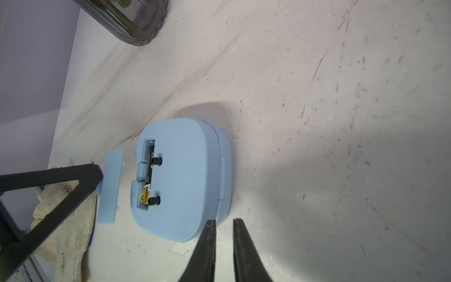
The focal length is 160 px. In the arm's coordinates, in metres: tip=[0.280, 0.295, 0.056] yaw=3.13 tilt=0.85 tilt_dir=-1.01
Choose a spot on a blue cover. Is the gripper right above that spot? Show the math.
Blue cover: pixel (111, 186)
Going straight down, the gripper lands at: (249, 214)
Error right in the picture ≈ -0.101 m
Error up in the picture ≈ 0.019 m
Picture right, in the arm's axes = (cos(yaw), sin(yaw)) = (cos(3.13), sin(3.13)) = (-1.000, 0.012)
Picture up, in the arm's axes = (-sin(yaw), cos(yaw)) = (-0.012, -1.000)
Move = error right × picture right + error up × picture up = -0.101 × (-1.000, 0.012) + 0.019 × (-0.012, -1.000) = (0.101, -0.020) m
Goal = tip + move = (0.280, 0.295) + (0.101, -0.020) = (0.381, 0.275) m
Length of the move = √(0.101² + (-0.020)²) = 0.103 m
Lined up (within 0.02 m)? 0.103 ≥ 0.02, so no
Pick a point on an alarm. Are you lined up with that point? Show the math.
Alarm: pixel (188, 175)
Going straight down, the gripper lands at: (249, 214)
Error right in the picture ≈ -0.030 m
Error up in the picture ≈ 0.028 m
Picture right, in the arm's axes = (cos(yaw), sin(yaw)) = (cos(3.13), sin(3.13)) = (-1.000, 0.012)
Picture up, in the arm's axes = (-sin(yaw), cos(yaw)) = (-0.012, -1.000)
Move = error right × picture right + error up × picture up = -0.030 × (-1.000, 0.012) + 0.028 × (-0.012, -1.000) = (0.030, -0.028) m
Goal = tip + move = (0.280, 0.295) + (0.030, -0.028) = (0.310, 0.267) m
Length of the move = √(0.030² + (-0.028)²) = 0.041 m
Lined up (within 0.02 m)? 0.041 ≥ 0.02, so no
